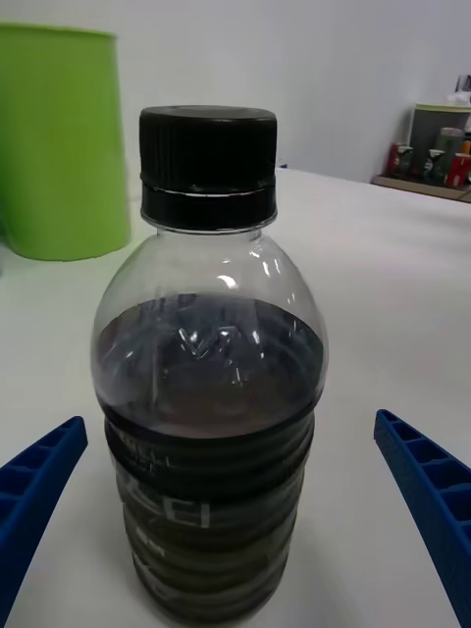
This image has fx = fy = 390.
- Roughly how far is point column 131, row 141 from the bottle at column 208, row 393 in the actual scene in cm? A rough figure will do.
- 62 centimetres
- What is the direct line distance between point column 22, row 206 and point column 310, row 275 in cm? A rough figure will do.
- 32 centimetres
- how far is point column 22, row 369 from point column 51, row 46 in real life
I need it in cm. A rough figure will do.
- 29 centimetres
